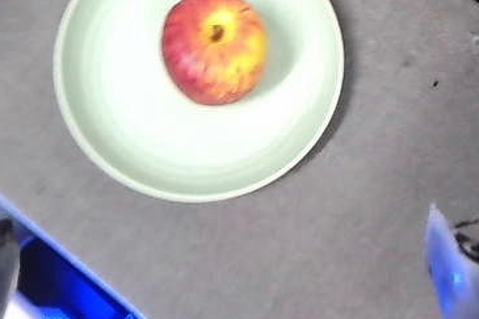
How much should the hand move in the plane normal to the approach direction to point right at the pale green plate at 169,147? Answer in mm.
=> Left by 41 millimetres, then down by 95 millimetres.
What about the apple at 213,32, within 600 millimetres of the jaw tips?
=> Yes.
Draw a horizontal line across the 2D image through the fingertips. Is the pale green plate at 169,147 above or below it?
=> Above.
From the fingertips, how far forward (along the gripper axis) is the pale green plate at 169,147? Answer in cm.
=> 26.8 centimetres.
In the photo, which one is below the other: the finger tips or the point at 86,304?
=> The point at 86,304.
